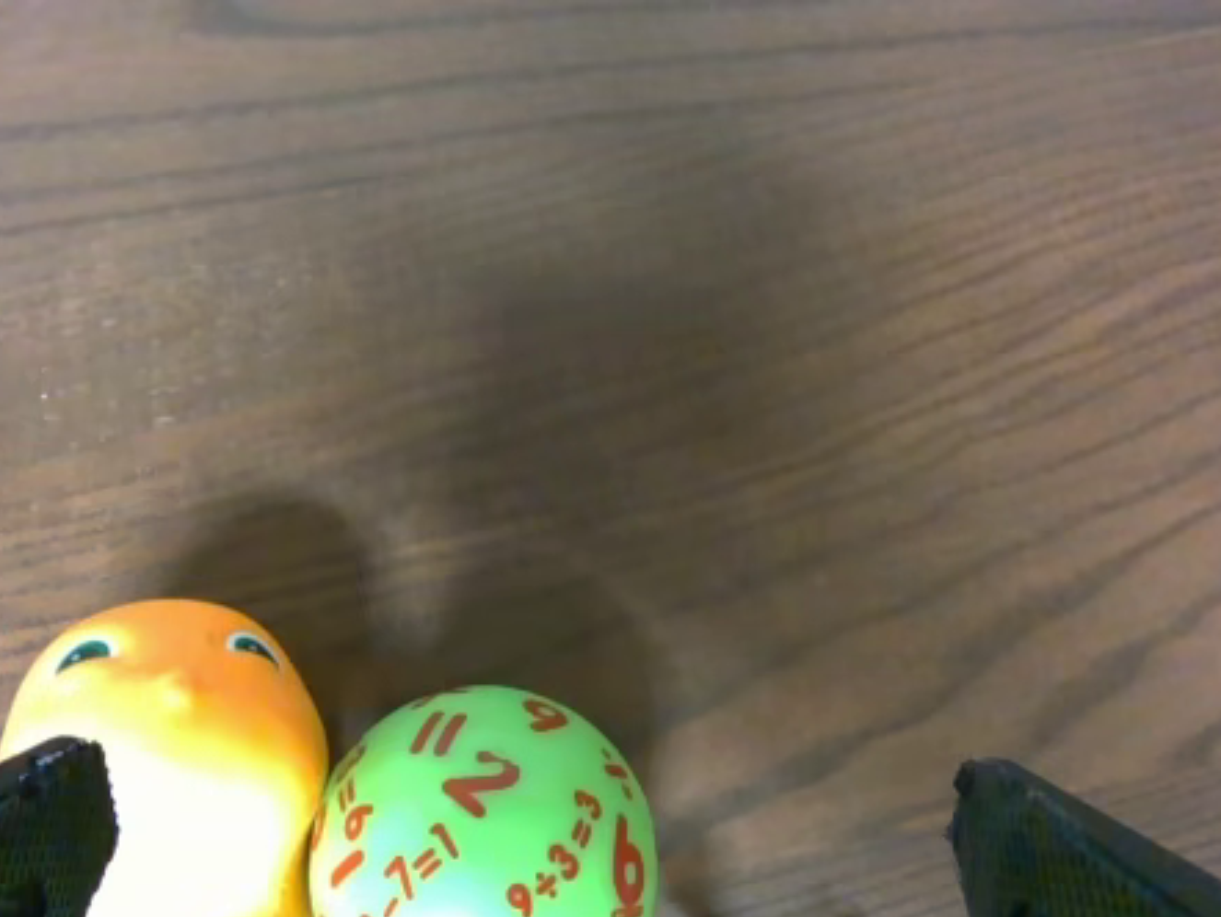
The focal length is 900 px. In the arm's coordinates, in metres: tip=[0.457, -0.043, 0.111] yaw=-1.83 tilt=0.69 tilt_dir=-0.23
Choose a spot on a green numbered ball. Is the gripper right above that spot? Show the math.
Green numbered ball: pixel (482, 829)
Going straight down, the gripper lands at: (534, 790)
Gap right in the image ≈ -0.008 m
Gap up in the image ≈ -0.006 m
Image right, in the arm's axes = (cos(yaw), sin(yaw)) = (cos(-1.83), sin(-1.83)) = (-0.256, -0.967)
Image up, in the arm's axes = (-sin(yaw), cos(yaw)) = (0.967, -0.256)
Move = gap right × image right + gap up × image up = -0.008 × (-0.256, -0.967) + (-0.006) × (0.967, -0.256) = (-0.004, 0.009) m
New position = tip + move = (0.457, -0.043) + (-0.004, 0.009) = (0.453, -0.034) m
Length of the move = √((-0.004)² + 0.009²) = 0.010 m
Lined up (within 0.02 m)? 0.010 < 0.02, so yes
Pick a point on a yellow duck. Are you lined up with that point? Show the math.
Yellow duck: pixel (167, 680)
Going straight down, the gripper lands at: (534, 790)
Gap right in the image ≈ -0.064 m
Gap up in the image ≈ 0.018 m
Image right, in the arm's axes = (cos(yaw), sin(yaw)) = (cos(-1.83), sin(-1.83)) = (-0.256, -0.967)
Image up, in the arm's axes = (-sin(yaw), cos(yaw)) = (0.967, -0.256)
Move = gap right × image right + gap up × image up = -0.064 × (-0.256, -0.967) + 0.018 × (0.967, -0.256) = (0.034, 0.057) m
New position = tip + move = (0.457, -0.043) + (0.034, 0.057) = (0.491, 0.014) m
Length of the move = √(0.034² + 0.057²) = 0.066 m
Lined up (within 0.02 m)? 0.066 ≥ 0.02, so no
